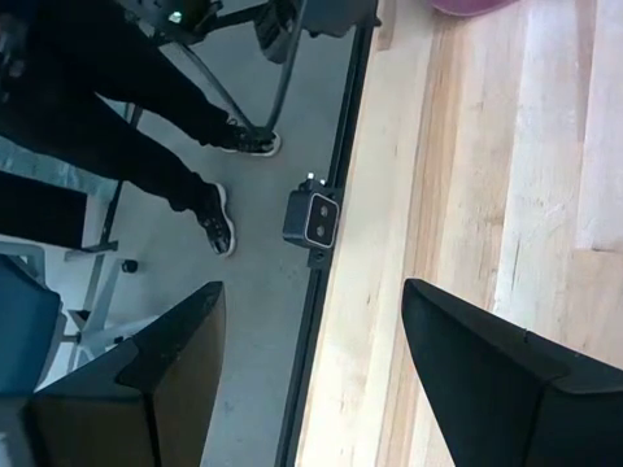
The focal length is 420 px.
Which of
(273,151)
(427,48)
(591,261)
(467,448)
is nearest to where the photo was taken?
(467,448)

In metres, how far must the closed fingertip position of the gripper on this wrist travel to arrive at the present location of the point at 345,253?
0.278

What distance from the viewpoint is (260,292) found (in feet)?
4.034

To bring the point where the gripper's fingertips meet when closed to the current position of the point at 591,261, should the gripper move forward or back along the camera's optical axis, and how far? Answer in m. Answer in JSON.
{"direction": "forward", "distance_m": 0.185}

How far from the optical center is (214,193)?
1.329m

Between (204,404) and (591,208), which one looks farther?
(591,208)

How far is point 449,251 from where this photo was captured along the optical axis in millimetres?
341

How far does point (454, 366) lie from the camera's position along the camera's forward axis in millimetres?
82

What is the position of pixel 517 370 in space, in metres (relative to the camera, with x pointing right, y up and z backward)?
(0.031, -0.020, -0.065)

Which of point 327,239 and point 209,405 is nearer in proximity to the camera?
point 209,405

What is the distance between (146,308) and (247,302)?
18.77 inches

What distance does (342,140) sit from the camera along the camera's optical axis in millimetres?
418

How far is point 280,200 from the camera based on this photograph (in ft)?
4.150

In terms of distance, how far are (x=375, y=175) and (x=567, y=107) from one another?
153mm

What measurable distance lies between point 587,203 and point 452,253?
3.76 inches

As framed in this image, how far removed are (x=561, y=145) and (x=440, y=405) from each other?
29.5 centimetres

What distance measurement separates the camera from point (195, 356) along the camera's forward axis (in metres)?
0.077

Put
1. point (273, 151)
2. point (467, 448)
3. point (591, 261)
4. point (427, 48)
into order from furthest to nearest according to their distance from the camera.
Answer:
point (273, 151)
point (427, 48)
point (591, 261)
point (467, 448)

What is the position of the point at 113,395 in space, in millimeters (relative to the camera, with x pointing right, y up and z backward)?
(-27, -22, -55)

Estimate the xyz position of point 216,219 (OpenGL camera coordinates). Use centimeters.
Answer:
(-30.1, 4.3, -130.2)

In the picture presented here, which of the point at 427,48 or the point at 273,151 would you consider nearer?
the point at 427,48

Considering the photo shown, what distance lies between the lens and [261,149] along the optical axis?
4.288ft

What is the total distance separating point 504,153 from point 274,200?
97.7 cm

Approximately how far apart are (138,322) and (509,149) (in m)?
1.448

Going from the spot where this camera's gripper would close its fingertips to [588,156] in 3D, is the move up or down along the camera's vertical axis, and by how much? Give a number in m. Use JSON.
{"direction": "up", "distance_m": 0.072}

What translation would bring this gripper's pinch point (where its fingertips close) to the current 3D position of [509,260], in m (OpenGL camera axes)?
(0.142, -0.002, -0.209)

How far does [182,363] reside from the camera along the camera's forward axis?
0.070 m
